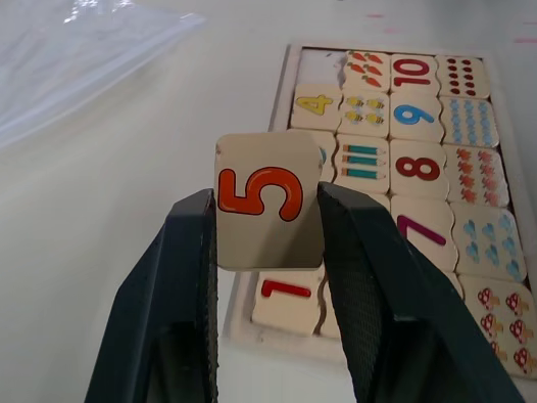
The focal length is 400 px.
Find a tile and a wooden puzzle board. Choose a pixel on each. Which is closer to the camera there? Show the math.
Tile: at (486, 234), depth: about 18.1 cm
Wooden puzzle board: at (393, 131), depth: about 22.1 cm
Comparison: 18.1 < 22.1
Answer: tile
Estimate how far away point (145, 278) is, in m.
0.069
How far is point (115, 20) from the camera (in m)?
0.317
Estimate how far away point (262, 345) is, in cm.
16.5
